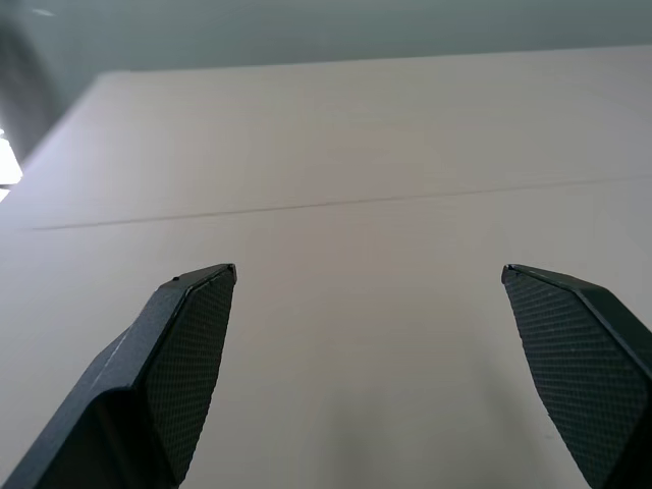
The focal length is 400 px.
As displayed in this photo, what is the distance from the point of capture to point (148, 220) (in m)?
0.323

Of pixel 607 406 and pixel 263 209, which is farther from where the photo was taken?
pixel 263 209

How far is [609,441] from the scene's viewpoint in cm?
6.5

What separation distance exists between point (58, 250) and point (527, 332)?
32.5 centimetres

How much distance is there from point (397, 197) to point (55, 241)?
10.83 inches

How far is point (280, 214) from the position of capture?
0.323 metres

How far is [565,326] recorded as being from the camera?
0.251ft

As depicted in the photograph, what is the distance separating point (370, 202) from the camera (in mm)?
337

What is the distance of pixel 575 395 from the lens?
7.4 centimetres

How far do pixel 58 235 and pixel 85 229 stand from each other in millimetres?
19

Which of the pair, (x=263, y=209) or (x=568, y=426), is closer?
(x=568, y=426)

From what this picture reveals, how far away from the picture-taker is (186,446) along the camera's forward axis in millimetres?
72

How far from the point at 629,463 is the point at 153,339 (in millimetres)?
77

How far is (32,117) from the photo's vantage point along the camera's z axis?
0.917 m

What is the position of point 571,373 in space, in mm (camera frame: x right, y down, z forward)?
(46, 24, 75)

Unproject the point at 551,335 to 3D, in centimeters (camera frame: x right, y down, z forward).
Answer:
(4.6, 1.8, 8.2)

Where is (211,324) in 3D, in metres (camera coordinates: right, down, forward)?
(-0.024, 0.017, 0.085)

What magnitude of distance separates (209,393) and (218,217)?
0.254m

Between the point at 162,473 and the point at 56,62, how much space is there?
3.503 ft

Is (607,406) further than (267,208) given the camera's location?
No

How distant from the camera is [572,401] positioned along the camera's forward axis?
7.5cm
